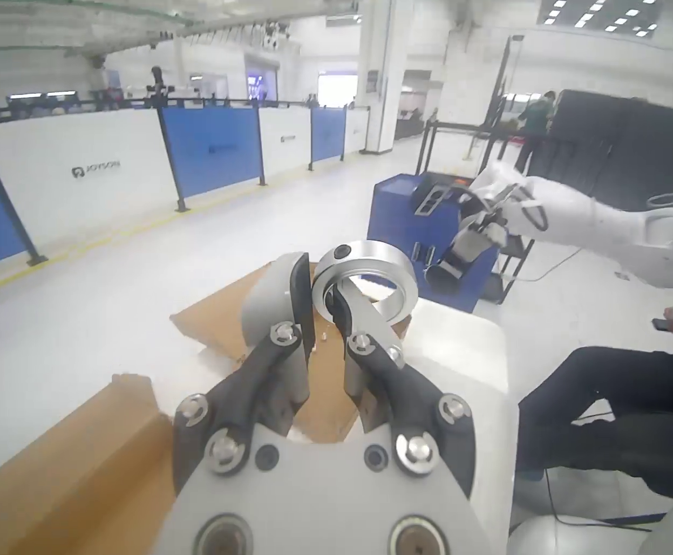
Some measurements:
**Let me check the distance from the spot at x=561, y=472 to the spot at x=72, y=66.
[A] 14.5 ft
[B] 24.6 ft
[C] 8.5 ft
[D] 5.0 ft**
[B]

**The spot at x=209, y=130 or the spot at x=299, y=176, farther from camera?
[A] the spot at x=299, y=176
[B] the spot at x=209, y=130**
[A]

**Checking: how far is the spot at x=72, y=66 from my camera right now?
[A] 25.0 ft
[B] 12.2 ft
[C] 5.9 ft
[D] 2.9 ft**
[B]

